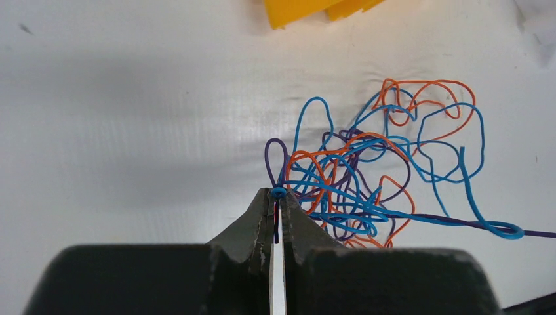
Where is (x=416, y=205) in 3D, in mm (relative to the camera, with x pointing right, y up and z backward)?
(120, -40, -253)

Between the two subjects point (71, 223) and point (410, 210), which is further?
point (410, 210)

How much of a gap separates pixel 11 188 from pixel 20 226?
2.3cm

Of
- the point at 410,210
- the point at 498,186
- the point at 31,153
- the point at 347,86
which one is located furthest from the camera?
the point at 498,186

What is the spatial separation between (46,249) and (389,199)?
0.802 ft

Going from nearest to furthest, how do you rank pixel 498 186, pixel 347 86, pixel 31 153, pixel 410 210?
1. pixel 31 153
2. pixel 347 86
3. pixel 410 210
4. pixel 498 186

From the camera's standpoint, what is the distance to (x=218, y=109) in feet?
0.62

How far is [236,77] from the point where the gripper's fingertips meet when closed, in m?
0.09

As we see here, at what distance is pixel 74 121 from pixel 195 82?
7.3cm

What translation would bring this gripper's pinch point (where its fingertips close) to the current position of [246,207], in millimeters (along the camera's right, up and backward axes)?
(-24, -15, -54)

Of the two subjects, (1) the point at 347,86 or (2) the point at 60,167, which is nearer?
(2) the point at 60,167

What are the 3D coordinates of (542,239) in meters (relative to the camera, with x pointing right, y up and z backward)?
(0.294, -0.089, -0.317)

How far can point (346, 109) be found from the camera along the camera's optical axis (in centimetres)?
21.8

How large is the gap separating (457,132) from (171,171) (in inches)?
9.65

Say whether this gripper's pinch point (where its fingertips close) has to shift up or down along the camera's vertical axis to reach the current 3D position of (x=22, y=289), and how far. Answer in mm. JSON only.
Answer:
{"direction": "down", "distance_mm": 59}

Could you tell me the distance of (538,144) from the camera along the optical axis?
292 mm

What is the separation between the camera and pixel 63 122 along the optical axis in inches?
6.40

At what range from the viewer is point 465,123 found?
0.26 m

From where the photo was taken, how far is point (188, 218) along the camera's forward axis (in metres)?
0.19

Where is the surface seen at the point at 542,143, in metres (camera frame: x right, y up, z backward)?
(0.273, 0.018, -0.294)

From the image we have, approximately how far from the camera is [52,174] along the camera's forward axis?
0.17 metres

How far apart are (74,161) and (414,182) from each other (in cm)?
25.3

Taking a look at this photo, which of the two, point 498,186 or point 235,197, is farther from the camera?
point 498,186

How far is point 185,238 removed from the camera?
194mm

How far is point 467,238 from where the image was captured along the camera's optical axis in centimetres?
28.0

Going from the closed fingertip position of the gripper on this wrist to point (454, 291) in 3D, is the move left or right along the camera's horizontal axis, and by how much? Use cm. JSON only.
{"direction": "right", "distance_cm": 2.0}

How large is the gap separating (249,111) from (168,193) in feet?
0.25
